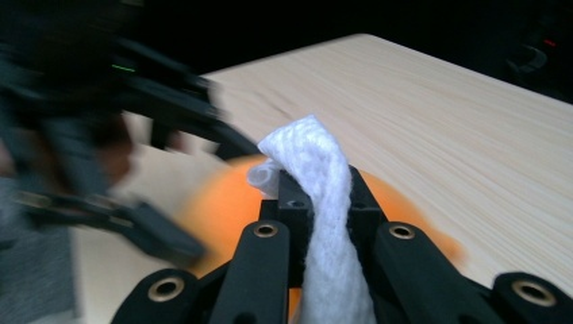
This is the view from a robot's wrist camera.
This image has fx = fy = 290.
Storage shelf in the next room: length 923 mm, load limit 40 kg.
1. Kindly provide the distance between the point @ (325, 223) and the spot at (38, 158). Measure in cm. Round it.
Approximately 13 cm.
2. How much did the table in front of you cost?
I can't tell the table's price from the photo.
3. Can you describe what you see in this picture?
Black gripper fingers with brass-coloured rings hold a piece of white fabric-like material in front of a blurry orange object on a light wooden table, with another dark mechanical gripper on the left.
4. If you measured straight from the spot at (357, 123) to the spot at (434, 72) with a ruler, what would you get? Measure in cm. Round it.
Looks like 22 cm.
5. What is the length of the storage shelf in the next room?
923 mm
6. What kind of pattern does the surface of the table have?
A light wood grain
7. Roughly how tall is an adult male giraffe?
An adult male giraffe is roughly 5 to 5.5 metres tall.
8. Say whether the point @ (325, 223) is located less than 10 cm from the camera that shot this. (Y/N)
Y
